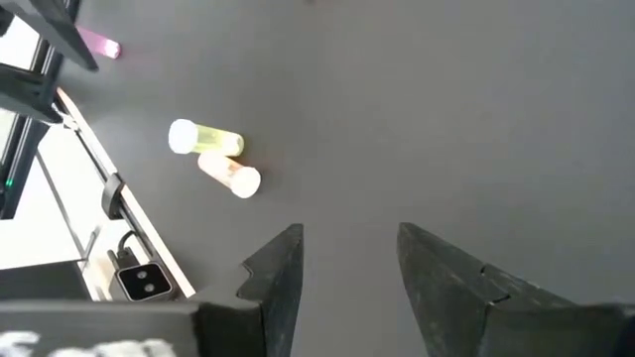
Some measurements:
For the next grasp on the yellowish bottle at x=192, y=138, shift left or shift right?
=> left
How far from the camera would you say the yellowish bottle at x=192, y=138 is in mm?
=> roughly 249 mm
